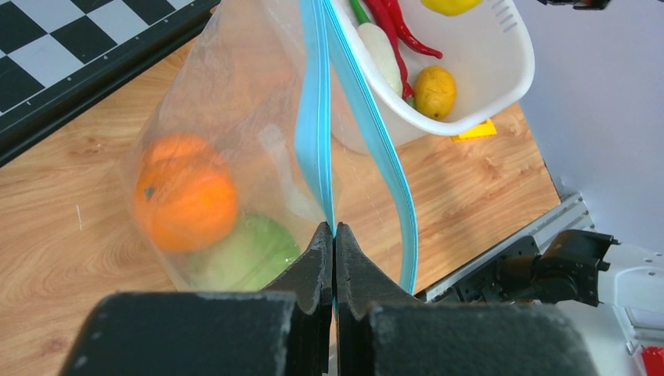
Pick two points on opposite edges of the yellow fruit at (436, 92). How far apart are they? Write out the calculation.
True span ≈ 6.1 cm
Opposite edges: (414, 85), (455, 99)
Span in the image = √((455 − 414)² + (99 − 85)²) = 43 px
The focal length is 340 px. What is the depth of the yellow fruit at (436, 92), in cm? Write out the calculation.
Depth = focal length × true span / span in the image = 340 × 6.1 / 43 = 48.2 cm
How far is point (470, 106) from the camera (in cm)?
46.3
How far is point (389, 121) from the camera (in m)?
0.33
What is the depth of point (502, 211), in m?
0.56
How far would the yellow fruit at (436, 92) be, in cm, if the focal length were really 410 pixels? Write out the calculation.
Depth = focal length × true span / span in the image = 410 × 6.1 / 43 = 58.2 cm
